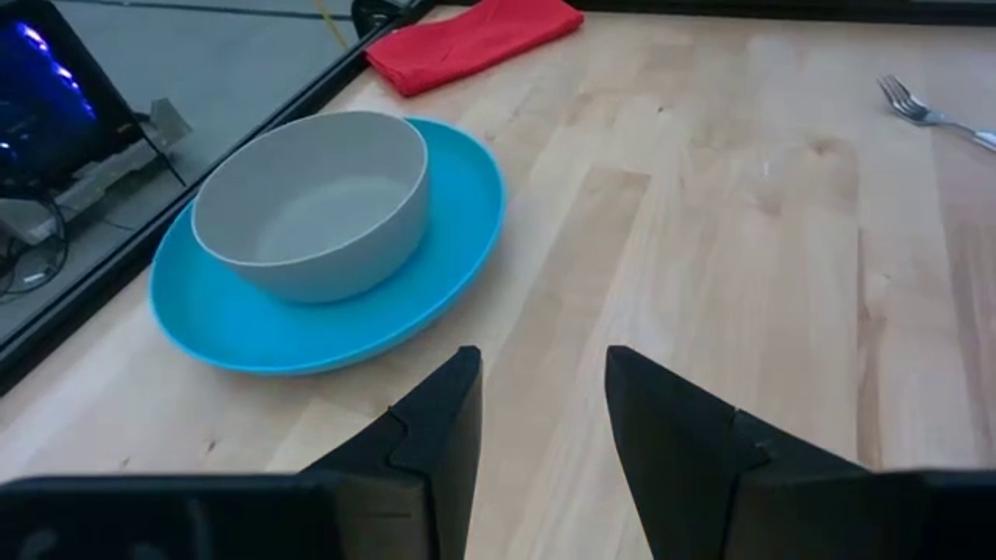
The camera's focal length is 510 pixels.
Query: How far left or right of the fingertips is the round bright-blue plate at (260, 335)? [cm] No need to be exact. Just the number. Use signs: + is right.
Result: -17
Query: what is distance of the round bright-blue plate to the camera
[cm] No need to be exact. Just the number.
Result: 33
